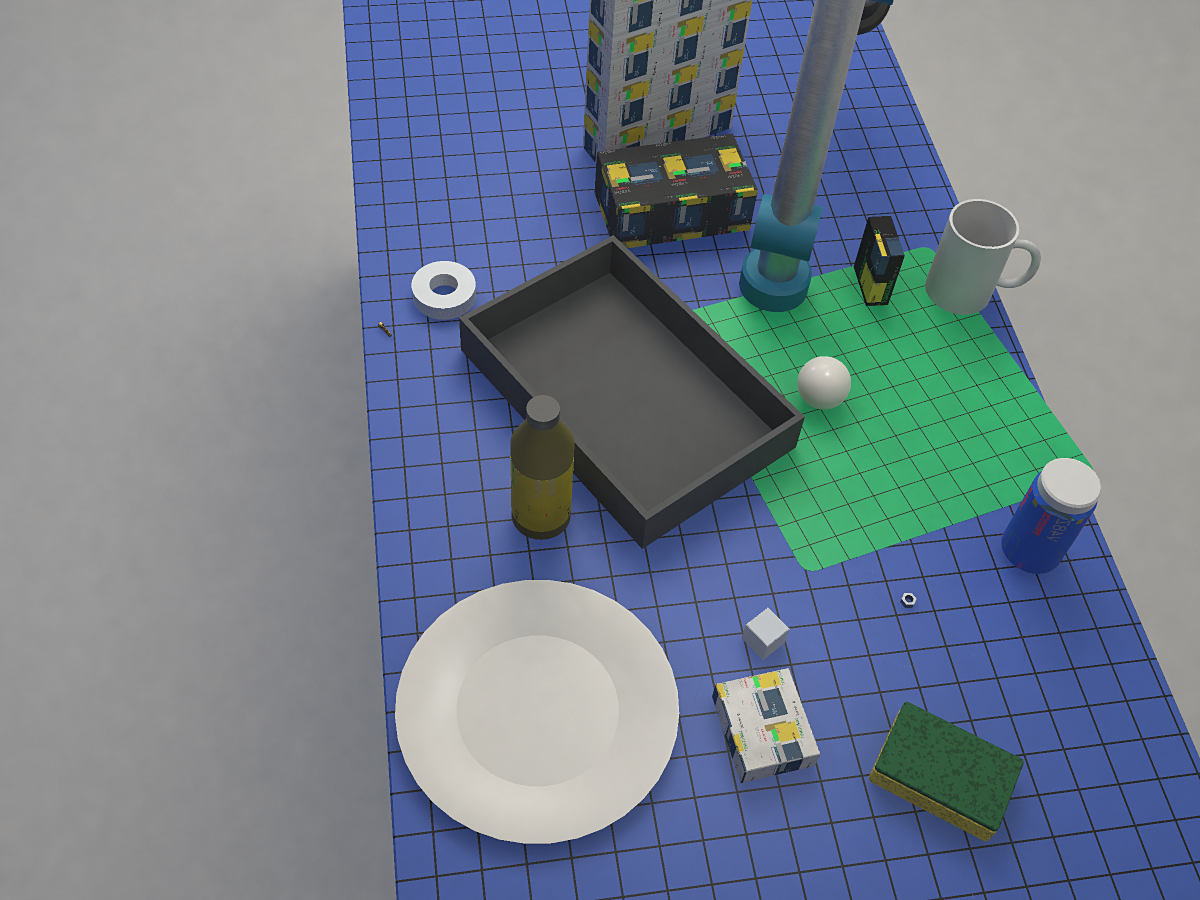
Operator: Tell me the distance from the viewpoint to the surface at <745, 465>.
Robot: 1.32 m, roughly.
Operator: Tell me the distance from the viewpoint to the jar at <1051, 515>.
Robot: 1.21 m, roughly.
Operator: Tell me the distance from the viewpoint to the sponge at <947, 771>.
Robot: 1.14 m, roughly.
Operator: Tell me the distance from the viewpoint to the box at <675, 190>.
Robot: 1.49 m, roughly.
Operator: Tell me the distance from the viewpoint to the surface at <689, 184>.
Robot: 1.50 m, roughly.
Operator: Tell me the distance from the viewpoint to the plate at <537, 711>.
Robot: 1.18 m, roughly.
Operator: Compare the depth of the surface at <150, 268> and the surface at <938, 189>; which is closer to the camera?
Robot: It's the surface at <938, 189>.
Operator: Give the depth of the surface at <1048, 474> relative to the camera.
Robot: Estimated at 1.21 m.
